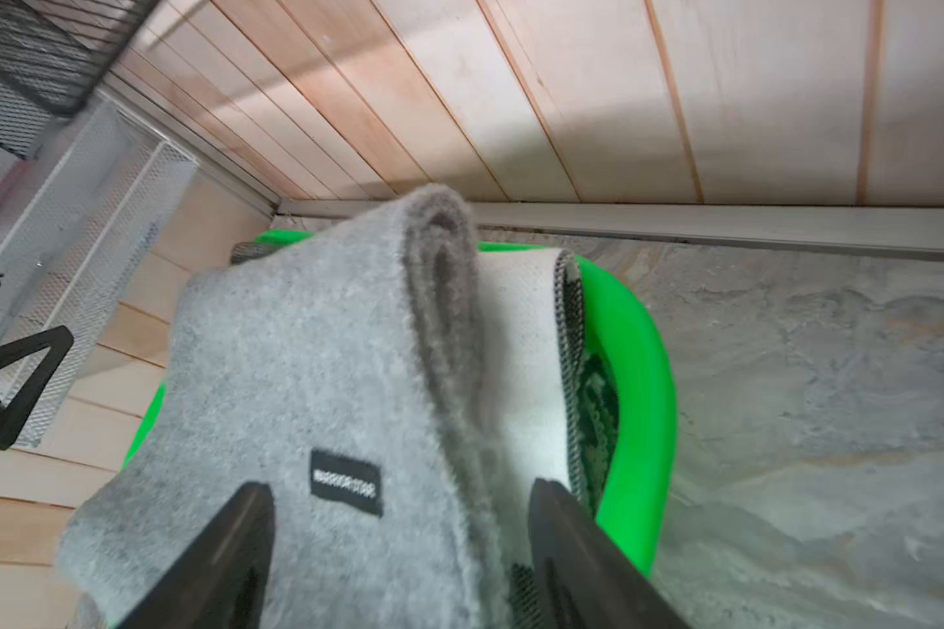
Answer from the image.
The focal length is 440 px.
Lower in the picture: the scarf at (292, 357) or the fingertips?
the fingertips
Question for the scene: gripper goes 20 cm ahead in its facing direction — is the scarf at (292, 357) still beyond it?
no
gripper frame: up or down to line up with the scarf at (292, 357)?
down
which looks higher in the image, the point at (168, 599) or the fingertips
the fingertips
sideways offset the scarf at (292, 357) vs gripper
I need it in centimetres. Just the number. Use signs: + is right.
-5.9
